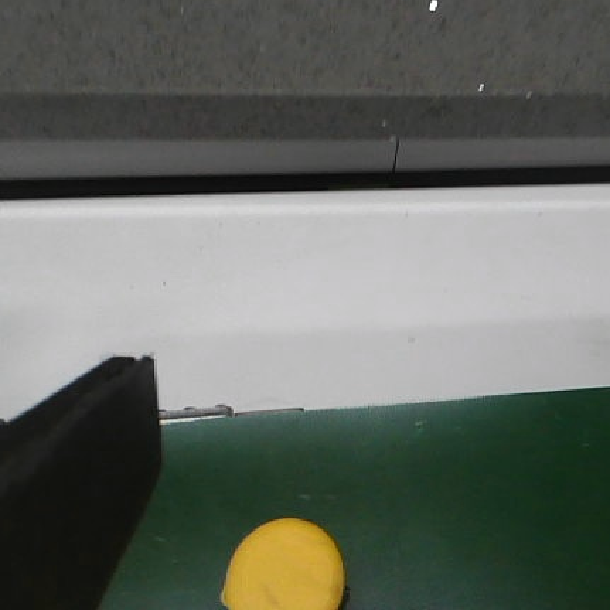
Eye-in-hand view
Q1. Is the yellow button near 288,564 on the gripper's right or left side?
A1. left

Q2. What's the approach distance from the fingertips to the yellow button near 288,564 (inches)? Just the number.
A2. 4.3

